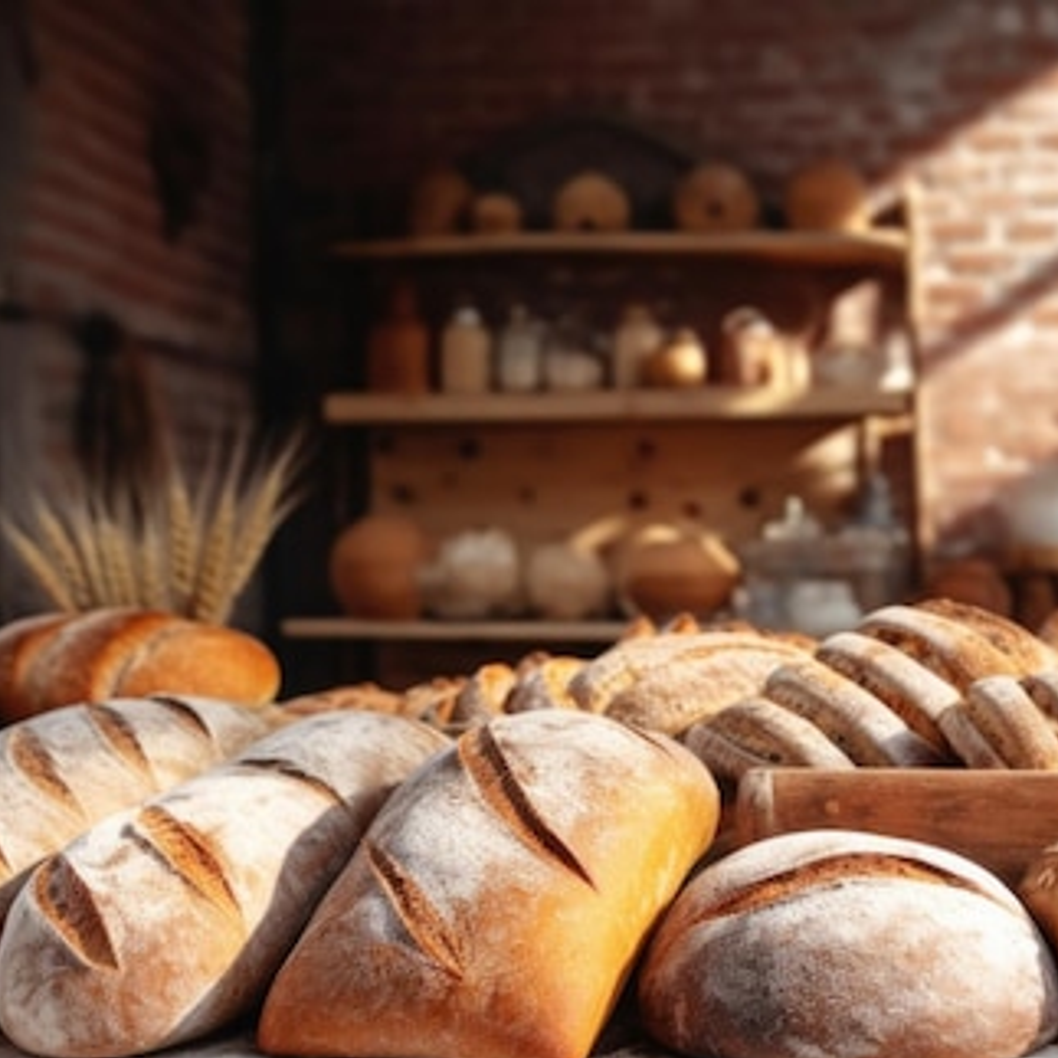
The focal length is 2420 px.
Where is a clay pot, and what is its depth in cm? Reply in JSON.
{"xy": [676, 571], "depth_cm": 338.2}
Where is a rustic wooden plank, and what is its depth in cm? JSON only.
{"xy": [1010, 804], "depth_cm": 136.0}
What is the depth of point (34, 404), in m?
3.255
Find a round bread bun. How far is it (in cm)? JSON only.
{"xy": [850, 964], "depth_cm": 118.4}
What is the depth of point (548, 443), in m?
4.012
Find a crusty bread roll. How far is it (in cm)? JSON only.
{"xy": [499, 899], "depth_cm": 121.3}
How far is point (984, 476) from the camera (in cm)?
399.5
